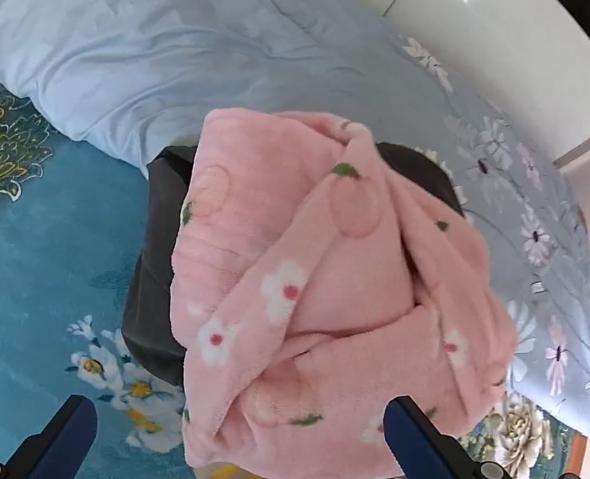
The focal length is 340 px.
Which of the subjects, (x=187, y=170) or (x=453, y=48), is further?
(x=453, y=48)

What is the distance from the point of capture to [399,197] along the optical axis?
0.231 meters

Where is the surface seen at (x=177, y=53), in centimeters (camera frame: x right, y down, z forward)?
(-14.5, -26.1, 39.9)

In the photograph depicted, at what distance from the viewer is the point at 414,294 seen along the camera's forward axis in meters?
0.225

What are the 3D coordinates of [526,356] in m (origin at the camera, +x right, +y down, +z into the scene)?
(0.489, 0.208, 0.557)

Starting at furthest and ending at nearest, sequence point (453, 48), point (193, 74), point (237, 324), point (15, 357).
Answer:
point (453, 48) > point (193, 74) > point (15, 357) > point (237, 324)

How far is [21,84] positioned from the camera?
32.9 cm

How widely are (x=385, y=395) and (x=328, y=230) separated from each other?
113mm

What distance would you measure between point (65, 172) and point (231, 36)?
32.1 cm

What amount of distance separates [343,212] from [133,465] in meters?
0.346

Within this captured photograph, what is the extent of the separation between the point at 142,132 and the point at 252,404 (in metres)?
0.341

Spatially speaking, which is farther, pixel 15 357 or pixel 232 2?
pixel 232 2

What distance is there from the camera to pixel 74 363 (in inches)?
12.24

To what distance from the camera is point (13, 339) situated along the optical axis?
0.287m

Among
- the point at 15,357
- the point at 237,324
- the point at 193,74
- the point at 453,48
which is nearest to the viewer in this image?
the point at 237,324

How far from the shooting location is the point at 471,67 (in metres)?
0.944

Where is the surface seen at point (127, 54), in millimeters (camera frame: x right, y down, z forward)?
(-201, -251, 360)

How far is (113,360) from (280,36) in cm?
57.4

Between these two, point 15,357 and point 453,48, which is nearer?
point 15,357

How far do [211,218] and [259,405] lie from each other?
4.74 inches

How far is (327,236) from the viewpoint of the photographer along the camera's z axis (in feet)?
0.638

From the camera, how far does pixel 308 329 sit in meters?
0.201

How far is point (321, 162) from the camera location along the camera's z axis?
228 mm
